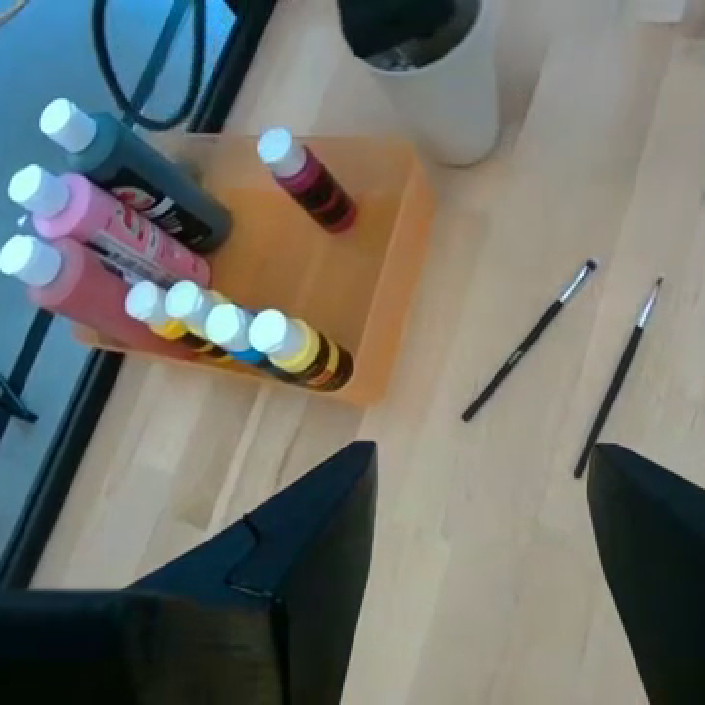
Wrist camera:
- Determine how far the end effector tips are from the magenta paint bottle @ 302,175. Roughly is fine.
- 15 in
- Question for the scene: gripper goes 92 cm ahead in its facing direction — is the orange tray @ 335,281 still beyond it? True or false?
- false
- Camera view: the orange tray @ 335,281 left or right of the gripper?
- left
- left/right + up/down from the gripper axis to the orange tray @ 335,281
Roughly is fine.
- 3 in left, 2 in down
